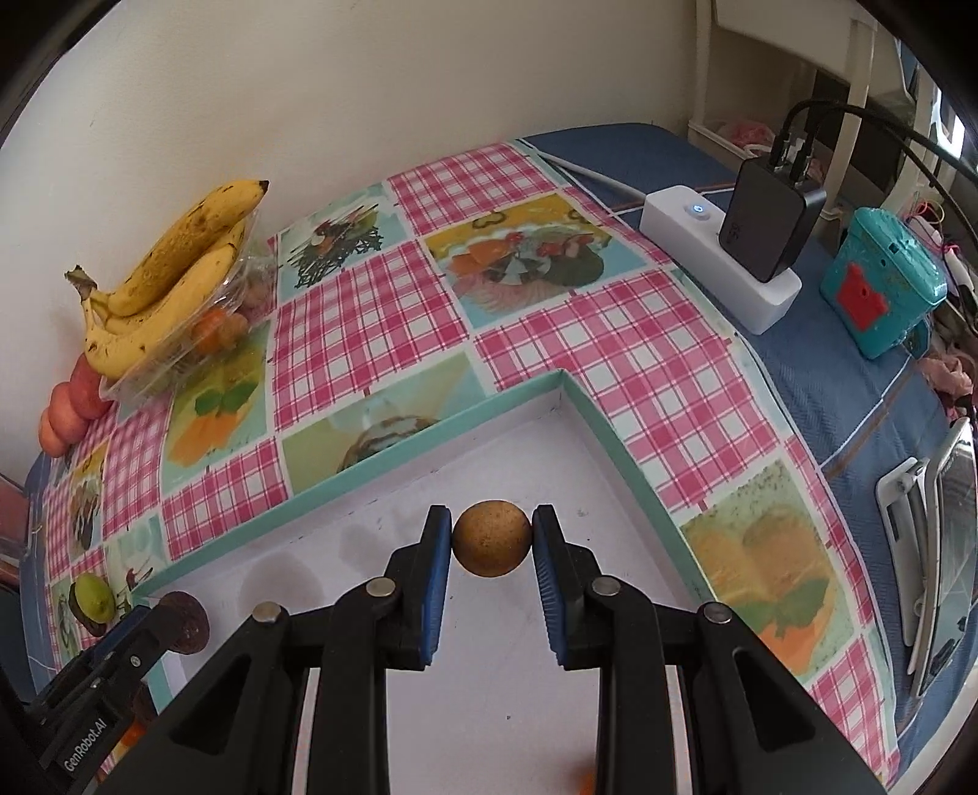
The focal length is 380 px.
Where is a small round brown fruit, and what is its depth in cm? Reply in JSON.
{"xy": [492, 537], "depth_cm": 10.7}
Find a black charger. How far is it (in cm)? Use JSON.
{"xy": [771, 218], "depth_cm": 12.6}
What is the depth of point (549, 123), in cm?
30.1
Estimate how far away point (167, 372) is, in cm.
21.6
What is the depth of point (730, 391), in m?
0.16
